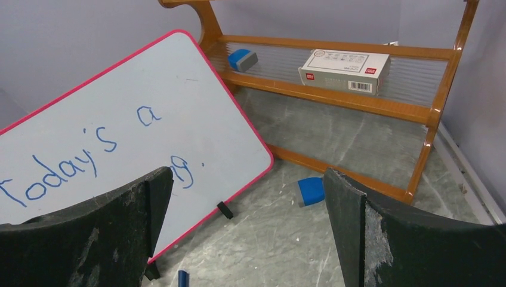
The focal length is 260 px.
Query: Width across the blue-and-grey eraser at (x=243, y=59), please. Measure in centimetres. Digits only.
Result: 4.7
